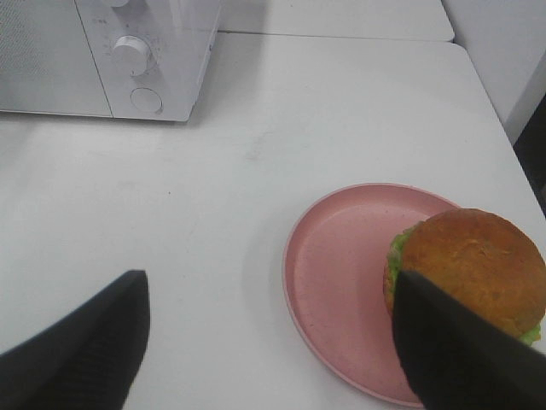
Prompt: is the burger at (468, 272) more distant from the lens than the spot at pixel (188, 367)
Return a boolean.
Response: false

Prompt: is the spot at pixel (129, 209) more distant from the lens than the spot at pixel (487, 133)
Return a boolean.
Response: false

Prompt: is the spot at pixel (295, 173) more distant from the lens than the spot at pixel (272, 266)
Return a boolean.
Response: true

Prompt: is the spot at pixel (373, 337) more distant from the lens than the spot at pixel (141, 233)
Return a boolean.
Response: false

